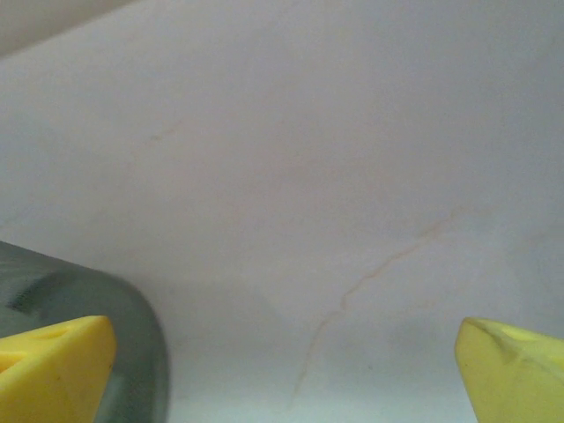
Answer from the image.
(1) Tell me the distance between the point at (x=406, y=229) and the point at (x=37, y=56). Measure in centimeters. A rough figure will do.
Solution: 56 centimeters
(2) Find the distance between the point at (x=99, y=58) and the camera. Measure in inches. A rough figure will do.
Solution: 18 inches
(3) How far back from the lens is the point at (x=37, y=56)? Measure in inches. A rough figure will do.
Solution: 20 inches
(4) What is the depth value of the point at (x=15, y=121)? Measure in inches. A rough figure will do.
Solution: 18 inches
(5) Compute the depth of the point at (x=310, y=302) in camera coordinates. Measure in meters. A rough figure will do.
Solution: 0.26 meters
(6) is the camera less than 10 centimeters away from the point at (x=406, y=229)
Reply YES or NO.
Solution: NO
